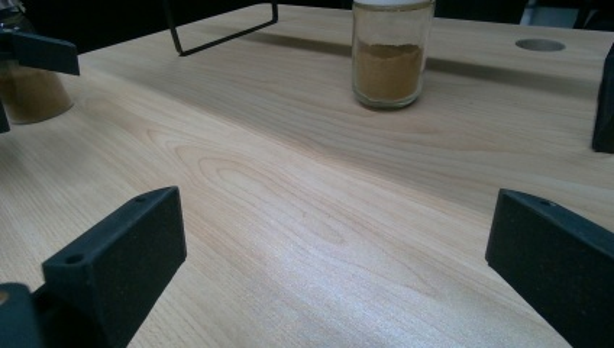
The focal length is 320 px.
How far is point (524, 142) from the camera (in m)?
0.318
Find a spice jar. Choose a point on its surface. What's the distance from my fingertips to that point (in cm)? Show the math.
Where the fingertips would meet: at (331, 192), depth ≈ 11.2 cm
Spice jar: at (391, 21), depth ≈ 32.9 cm
Ahead = object depth - fingertip depth = 32.9 - 11.2 = 21.7 cm
Right of the fingertips ≈ 8.0 cm
Down from the fingertips ≈ -16.7 cm
Total distance = √(ahead² + right² + down²) = √(21.7² + 8.0² + (-16.7)²) = 28.5 cm
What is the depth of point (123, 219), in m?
0.068
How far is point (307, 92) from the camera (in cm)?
44.2
